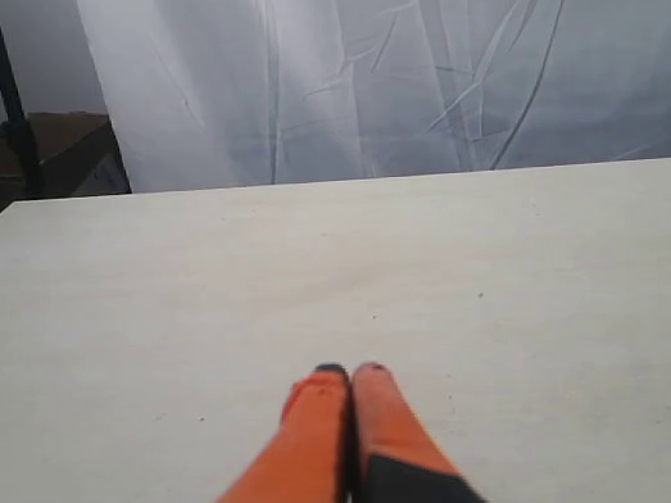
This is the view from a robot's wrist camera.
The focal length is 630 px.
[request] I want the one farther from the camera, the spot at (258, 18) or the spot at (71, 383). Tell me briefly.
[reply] Looks like the spot at (258, 18).
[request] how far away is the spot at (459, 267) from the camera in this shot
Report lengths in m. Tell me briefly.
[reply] Looks like 0.526 metres.
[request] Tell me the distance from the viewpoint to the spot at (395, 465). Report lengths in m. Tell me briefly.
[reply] Looks like 0.082 metres.
